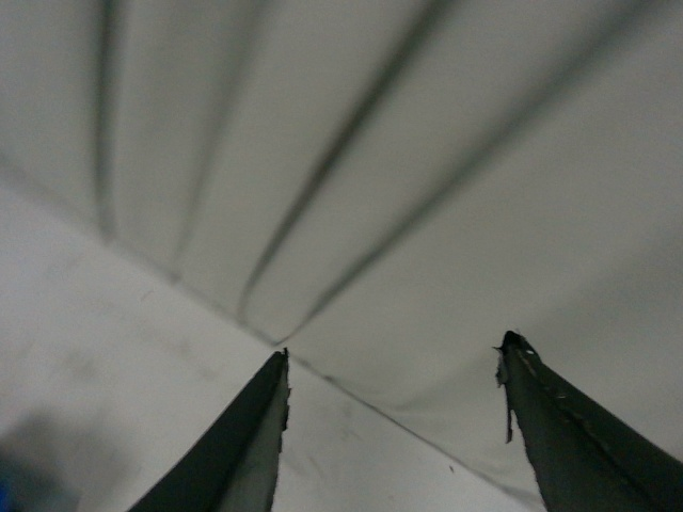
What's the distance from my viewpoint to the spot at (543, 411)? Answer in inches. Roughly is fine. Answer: roughly 3 in
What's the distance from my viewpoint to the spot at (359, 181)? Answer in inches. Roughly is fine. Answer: roughly 11 in
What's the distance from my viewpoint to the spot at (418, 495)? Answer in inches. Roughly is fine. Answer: roughly 18 in
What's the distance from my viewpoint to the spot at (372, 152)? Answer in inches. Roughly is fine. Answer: roughly 10 in
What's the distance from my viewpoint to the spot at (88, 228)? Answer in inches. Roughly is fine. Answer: roughly 18 in
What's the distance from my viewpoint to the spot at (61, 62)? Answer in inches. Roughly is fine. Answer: roughly 12 in
